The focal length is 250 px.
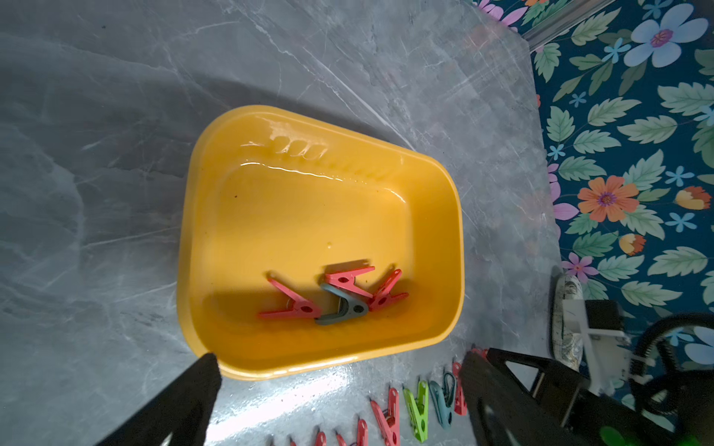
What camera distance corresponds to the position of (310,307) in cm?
22.3

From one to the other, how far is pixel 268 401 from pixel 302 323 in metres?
0.064

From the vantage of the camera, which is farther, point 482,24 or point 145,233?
point 482,24

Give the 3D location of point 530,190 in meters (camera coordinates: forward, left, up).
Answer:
(0.491, -0.364, 0.062)

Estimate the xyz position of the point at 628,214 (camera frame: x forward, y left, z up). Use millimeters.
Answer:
(490, -556, 18)

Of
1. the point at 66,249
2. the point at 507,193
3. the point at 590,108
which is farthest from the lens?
the point at 590,108

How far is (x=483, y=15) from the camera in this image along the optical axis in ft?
1.575

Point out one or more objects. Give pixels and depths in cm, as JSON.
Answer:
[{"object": "yellow storage box", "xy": [309, 216], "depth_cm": 24.1}]

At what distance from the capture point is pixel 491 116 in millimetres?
449

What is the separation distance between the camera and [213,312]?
0.192 meters

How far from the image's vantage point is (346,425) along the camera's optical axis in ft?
0.792

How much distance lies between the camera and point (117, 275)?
17.1 centimetres

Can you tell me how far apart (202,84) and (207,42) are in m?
0.038

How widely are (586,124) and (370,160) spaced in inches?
22.77

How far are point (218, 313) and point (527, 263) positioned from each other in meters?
0.498

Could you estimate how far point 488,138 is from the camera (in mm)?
434

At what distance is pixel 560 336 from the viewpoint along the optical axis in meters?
0.440

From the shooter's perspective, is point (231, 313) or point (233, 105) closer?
point (231, 313)
